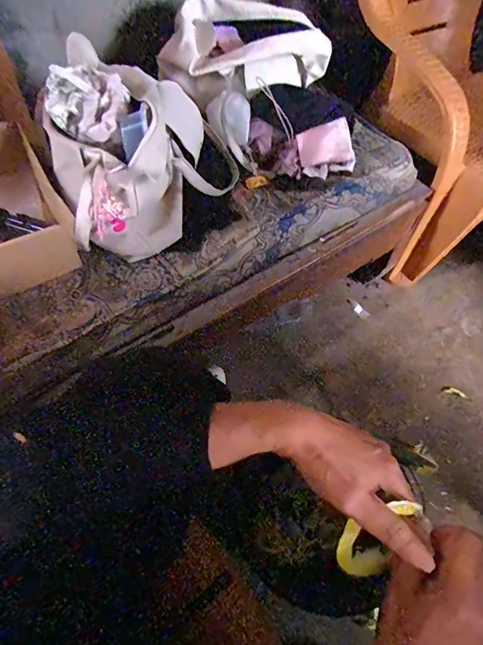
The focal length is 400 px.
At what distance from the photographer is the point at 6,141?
71.7 centimetres

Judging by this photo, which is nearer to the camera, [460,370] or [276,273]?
[276,273]

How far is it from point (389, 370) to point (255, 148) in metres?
0.603

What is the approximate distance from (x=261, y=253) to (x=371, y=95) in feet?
2.089

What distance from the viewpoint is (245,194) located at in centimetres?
74.1

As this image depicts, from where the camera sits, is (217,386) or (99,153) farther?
(217,386)

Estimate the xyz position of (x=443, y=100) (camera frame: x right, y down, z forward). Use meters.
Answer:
(0.372, -0.408, 0.744)

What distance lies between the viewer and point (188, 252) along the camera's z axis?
2.179 feet

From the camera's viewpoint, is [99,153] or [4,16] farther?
[4,16]

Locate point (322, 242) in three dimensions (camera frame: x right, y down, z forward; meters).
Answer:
(0.151, -0.149, 0.750)

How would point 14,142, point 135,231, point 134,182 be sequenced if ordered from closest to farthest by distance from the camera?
1. point 134,182
2. point 135,231
3. point 14,142

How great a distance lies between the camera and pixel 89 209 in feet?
1.793

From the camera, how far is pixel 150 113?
0.534m

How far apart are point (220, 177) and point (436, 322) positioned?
68.6 cm

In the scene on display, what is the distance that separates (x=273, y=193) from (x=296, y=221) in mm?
78

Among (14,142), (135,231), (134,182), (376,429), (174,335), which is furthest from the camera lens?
(376,429)

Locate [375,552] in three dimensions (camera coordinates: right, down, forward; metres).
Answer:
(0.106, 0.183, 0.320)

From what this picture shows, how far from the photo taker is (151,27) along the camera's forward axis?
2.986 feet

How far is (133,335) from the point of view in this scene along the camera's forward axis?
63.8cm

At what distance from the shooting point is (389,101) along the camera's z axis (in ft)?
3.374

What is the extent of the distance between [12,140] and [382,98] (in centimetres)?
86.2

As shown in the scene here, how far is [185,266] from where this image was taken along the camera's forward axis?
0.656 meters

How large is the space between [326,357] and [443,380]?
28.4 cm
